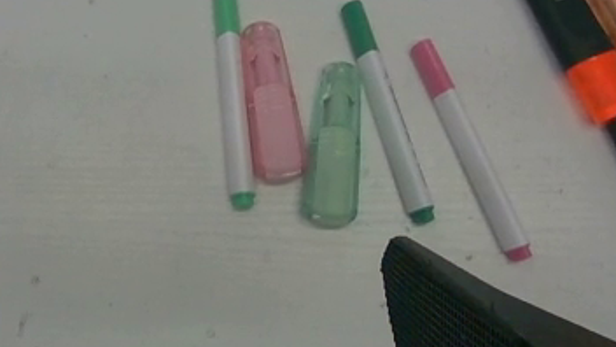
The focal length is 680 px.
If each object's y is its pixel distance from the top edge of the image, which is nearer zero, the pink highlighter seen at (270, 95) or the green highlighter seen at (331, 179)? the pink highlighter
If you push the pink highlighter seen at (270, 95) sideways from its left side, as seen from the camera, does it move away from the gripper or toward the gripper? away from the gripper
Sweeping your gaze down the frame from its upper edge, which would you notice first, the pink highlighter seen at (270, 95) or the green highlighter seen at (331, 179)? the pink highlighter
